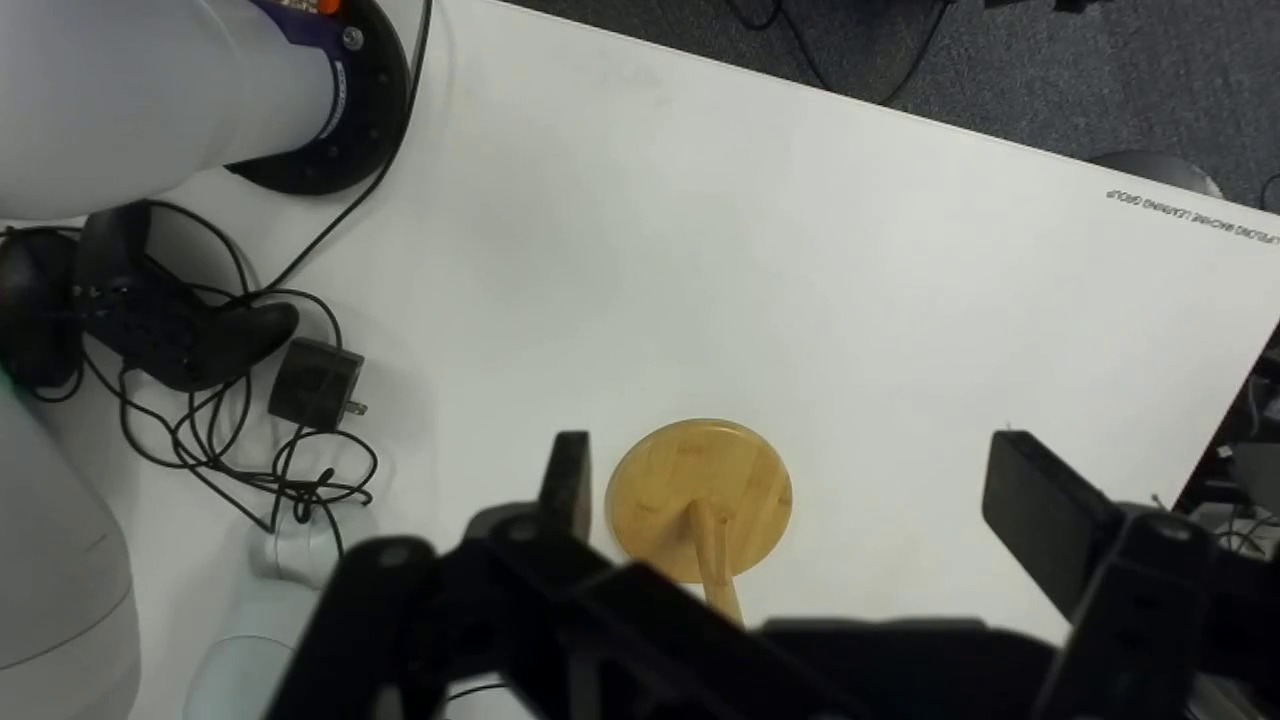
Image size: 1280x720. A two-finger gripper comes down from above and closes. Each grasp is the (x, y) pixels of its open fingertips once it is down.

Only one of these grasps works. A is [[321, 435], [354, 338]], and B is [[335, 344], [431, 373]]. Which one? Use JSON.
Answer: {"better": "A", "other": "finger_hits_object"}

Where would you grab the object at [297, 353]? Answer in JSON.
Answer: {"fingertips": [[273, 366], [365, 396]]}

